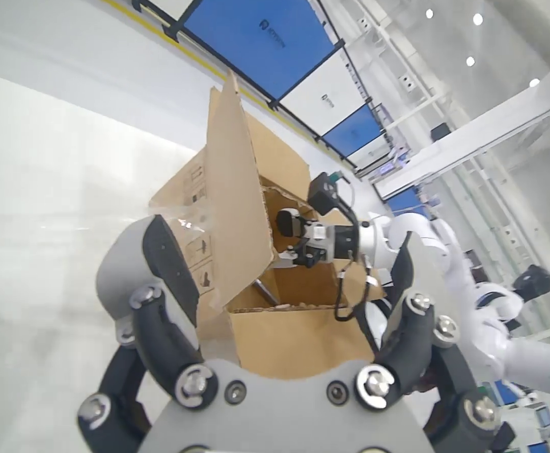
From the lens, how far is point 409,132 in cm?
659.0

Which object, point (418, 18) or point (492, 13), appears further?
point (418, 18)

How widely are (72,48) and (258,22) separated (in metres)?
1.621

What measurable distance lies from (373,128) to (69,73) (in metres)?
4.659

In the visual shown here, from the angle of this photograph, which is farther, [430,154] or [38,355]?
[430,154]

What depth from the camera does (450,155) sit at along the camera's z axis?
5686 mm

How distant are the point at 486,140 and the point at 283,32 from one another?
221.12 inches

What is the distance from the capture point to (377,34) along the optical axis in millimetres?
5385

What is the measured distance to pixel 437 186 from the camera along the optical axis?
6827 millimetres

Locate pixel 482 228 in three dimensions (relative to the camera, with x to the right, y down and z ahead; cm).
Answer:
(560.8, 5.0, 613.6)

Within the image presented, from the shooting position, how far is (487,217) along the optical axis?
607.4 centimetres

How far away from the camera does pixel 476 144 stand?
5310mm

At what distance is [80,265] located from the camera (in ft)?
1.008

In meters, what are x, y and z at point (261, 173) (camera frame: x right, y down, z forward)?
(-0.024, -0.097, 0.446)

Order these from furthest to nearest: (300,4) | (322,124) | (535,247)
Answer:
(535,247)
(322,124)
(300,4)

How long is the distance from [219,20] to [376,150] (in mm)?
4500

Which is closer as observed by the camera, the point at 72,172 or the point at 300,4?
the point at 72,172

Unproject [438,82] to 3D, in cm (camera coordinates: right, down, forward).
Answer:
(429.9, -382.4, 592.4)

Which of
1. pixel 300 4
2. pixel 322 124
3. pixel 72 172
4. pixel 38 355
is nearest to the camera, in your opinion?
pixel 38 355

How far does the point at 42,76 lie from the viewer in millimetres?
1030

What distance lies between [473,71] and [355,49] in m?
3.058

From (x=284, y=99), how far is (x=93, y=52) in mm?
2325

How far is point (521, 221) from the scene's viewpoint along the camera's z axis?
543.2 cm
